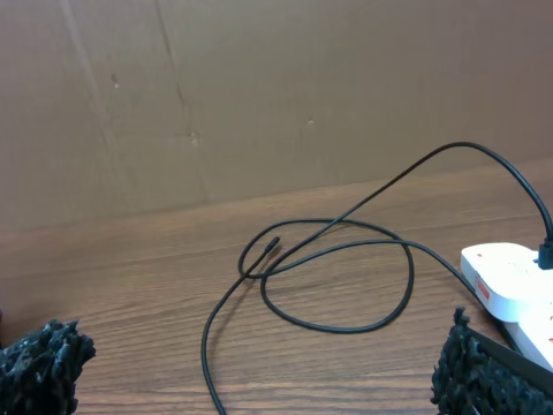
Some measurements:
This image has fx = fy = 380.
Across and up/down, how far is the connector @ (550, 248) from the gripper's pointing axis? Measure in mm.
Right: 215mm, down: 74mm
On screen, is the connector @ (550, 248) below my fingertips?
No
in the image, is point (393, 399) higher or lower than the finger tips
Lower
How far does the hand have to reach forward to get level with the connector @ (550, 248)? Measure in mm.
Approximately 171mm
